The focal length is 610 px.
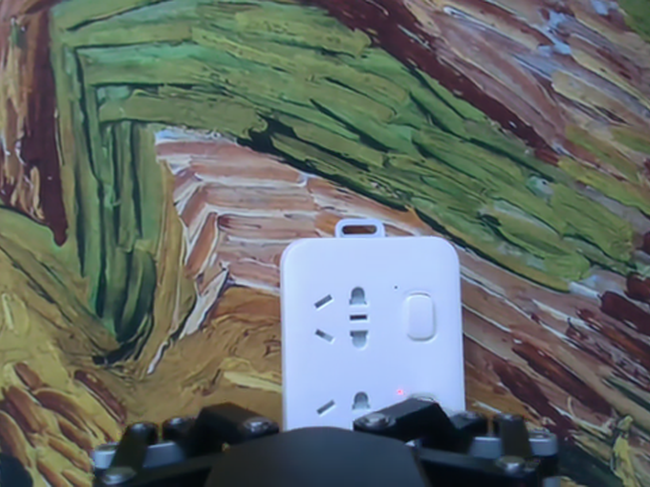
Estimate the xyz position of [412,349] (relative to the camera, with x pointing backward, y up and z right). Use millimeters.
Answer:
(-243, -42, 35)

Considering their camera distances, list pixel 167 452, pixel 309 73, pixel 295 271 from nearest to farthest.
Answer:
pixel 167 452 < pixel 295 271 < pixel 309 73

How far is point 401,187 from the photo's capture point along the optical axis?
0.272m

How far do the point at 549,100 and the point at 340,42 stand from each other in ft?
0.326

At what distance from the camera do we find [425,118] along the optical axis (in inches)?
10.80

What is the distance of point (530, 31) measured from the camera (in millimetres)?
281

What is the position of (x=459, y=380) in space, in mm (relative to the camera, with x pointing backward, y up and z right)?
(-245, -55, 54)

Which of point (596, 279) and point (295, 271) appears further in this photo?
point (596, 279)

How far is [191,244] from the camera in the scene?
0.854 ft

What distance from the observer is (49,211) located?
253 mm

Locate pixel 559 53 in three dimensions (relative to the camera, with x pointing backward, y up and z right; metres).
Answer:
(-0.282, 0.088, 0.108)

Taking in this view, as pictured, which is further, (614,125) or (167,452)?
(614,125)

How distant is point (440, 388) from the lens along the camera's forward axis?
0.797ft

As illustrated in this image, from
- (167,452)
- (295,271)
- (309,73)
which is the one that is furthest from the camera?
(309,73)

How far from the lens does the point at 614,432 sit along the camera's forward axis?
283 millimetres

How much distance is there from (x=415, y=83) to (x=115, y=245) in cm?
14.8

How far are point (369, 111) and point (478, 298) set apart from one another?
97 mm

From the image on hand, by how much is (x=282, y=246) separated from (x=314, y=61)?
8.3 cm

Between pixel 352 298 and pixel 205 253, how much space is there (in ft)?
0.221

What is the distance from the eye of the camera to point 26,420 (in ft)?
0.823

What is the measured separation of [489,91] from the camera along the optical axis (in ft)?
0.910

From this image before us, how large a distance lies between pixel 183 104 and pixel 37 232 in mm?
80

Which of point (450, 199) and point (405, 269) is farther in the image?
point (450, 199)
